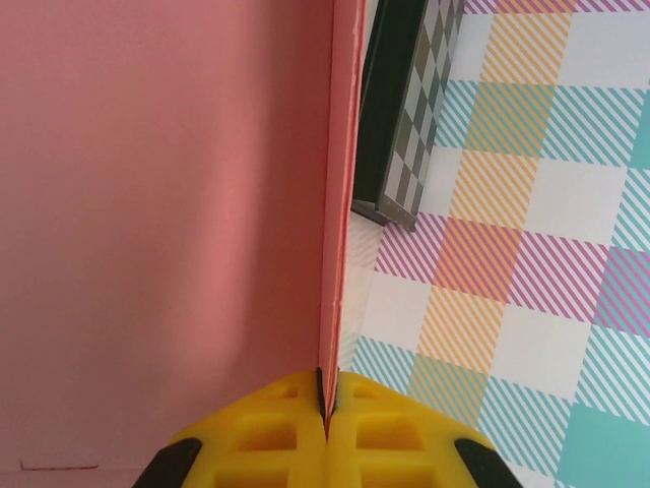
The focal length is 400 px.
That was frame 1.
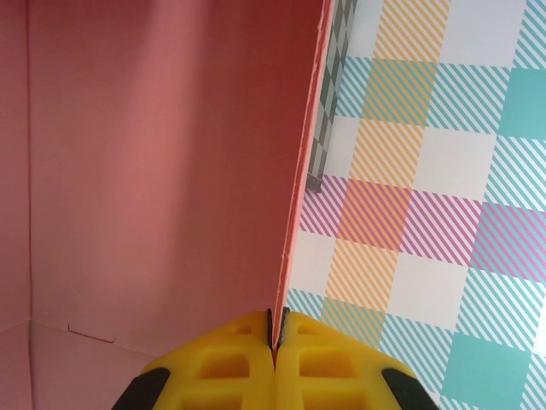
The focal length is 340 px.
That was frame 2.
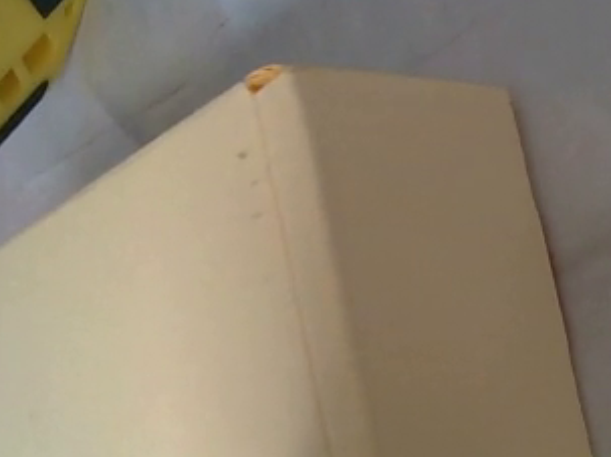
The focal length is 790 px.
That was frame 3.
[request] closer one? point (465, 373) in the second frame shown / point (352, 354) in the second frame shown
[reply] Point (352, 354) in the second frame shown
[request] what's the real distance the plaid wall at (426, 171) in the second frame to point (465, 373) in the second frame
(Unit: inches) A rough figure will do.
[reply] 11 in
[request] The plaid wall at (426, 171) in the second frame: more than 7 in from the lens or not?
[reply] Yes
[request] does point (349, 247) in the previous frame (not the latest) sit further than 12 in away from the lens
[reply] Yes
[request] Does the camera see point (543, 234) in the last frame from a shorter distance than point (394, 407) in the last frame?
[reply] No
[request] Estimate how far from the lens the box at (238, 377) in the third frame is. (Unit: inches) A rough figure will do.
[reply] 4 in
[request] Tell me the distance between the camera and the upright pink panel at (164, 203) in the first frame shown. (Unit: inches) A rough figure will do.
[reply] 5 in
